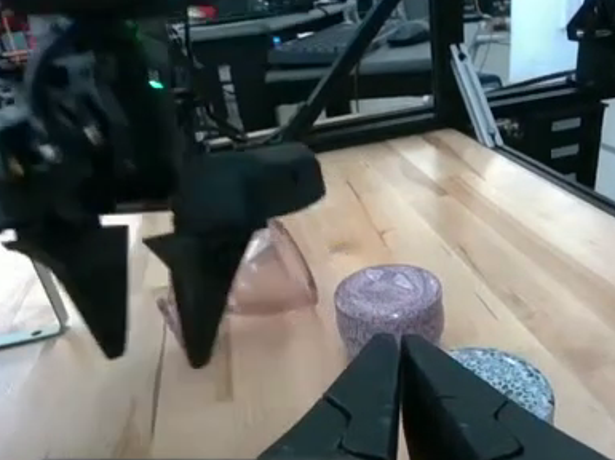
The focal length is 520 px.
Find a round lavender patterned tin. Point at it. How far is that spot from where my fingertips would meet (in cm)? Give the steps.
Where the fingertips would meet: at (399, 355), depth ≈ 11.0 cm
Round lavender patterned tin: at (390, 293), depth ≈ 29.3 cm
Forward = object depth - fingertip depth = 29.3 - 11.0 = 18.3 cm
Right of the fingertips ≈ 1.2 cm
Down from the fingertips ≈ -0.3 cm
Distance = √(forward² + right² + down²) = √(18.3² + 1.2² + (-0.3)²) = 18.3 cm
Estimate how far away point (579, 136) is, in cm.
75.5
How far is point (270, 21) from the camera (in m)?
0.947
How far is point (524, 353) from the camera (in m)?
0.295
